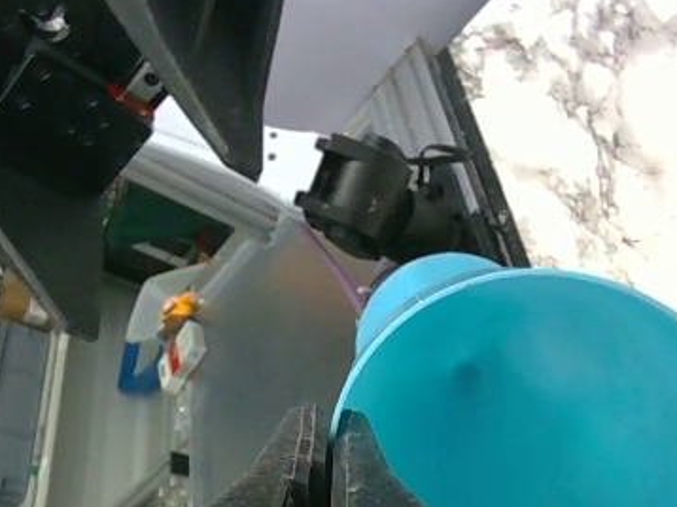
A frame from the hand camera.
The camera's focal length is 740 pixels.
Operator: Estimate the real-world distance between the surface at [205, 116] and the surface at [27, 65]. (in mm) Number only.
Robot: 95
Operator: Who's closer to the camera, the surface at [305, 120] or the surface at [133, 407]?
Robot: surface at [305, 120]
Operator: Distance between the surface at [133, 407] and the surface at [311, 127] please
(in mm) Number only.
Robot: 2238
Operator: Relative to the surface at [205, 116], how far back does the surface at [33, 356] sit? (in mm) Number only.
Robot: 2156
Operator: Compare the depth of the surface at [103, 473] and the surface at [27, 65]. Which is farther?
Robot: surface at [103, 473]
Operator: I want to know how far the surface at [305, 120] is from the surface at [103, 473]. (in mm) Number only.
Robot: 2069
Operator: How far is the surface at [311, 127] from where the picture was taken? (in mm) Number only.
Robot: 932
